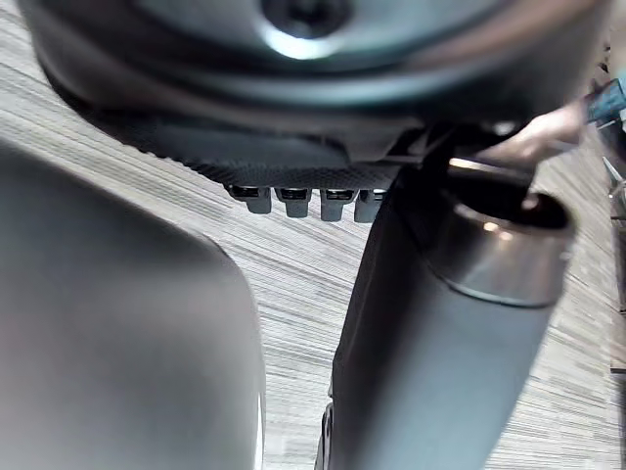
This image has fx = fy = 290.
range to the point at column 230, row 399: 118mm.
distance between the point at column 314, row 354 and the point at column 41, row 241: 673mm.
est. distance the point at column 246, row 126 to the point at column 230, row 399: 109mm.
